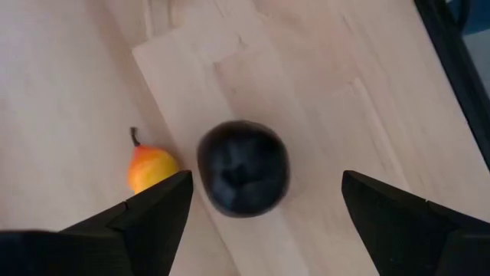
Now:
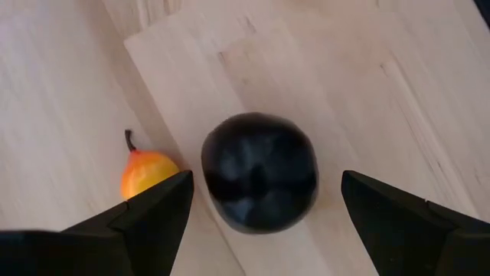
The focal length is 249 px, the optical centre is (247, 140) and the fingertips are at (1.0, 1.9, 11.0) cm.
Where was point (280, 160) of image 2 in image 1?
[259, 160]
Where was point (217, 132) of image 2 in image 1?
[209, 135]
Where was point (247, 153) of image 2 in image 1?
[233, 154]
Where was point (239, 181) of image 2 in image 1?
[226, 176]
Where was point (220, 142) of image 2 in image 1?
[211, 145]
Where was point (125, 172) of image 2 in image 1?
[130, 165]
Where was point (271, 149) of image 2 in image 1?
[252, 151]
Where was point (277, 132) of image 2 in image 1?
[258, 138]
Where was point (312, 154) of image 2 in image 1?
[285, 155]
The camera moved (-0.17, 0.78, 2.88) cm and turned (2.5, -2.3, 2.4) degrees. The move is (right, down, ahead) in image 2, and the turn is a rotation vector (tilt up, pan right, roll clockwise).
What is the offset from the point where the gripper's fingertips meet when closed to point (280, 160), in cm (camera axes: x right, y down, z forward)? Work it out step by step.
In image 1: (259, 160)
Lens distortion: small
Corrected for the turn = (259, 160) rotated by (-2.5, 2.3, -2.4) degrees = (270, 170)
Shift in x = 270 - 280 = -10 px
Pixels from centre = 270 - 247 = 23 px
Depth = (focal length * move right - pixels from centre * move ahead) / shift = (249 * (-0.17) - 23 * 2.88) / (-10) = (-42.33 - 66.24) / (-10) = -108.57 / (-10) = 10.9 cm
Right of the camera = (x - centre x) * depth / focal length = (280 - 247) * 10.9 / 249 = 1.4 cm
Down from the camera = (y - centre y) * depth / focal length = (160 - 140) * 10.9 / 249 = 0.9 cm
From the fingertips = (right, down, depth) - fingertips = (1.4, 0.9, 10.9) - (1.0, 1.9, 11.0) = (0.4, -1.0, -0.1) cm
Between the fingers? maybe
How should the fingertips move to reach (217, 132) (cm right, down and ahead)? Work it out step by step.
In image 1: (209, 135)
Lens distortion: small
Corrected for the turn = (209, 135) rotated by (-2.5, 2.3, -2.4) degrees = (219, 147)
Shift in y = 147 - 132 = 15 px
Pixels from centre = 147 - 140 = 7 px
Depth = (focal length * move down - pixels from centre * move ahead) / shift = (249 * 0.78 - 7 * 2.88) / 15 = (194.22 - 20.16) / 15 = 174.06 / 15 = 11.6 cm
Right of the camera = (x - centre x) * depth / focal length = (217 - 247) * 11.6 / 249 = -1.4 cm
Down from the camera = (y - centre y) * depth / focal length = (132 - 140) * 11.6 / 249 = -0.4 cm
From the fingertips = (right, down, depth) - fingertips = (-1.4, -0.4, 11.6) - (1.0, 1.9, 11.0) = (-2.4, -2.3, 0.6) cm
Between the fingers? no
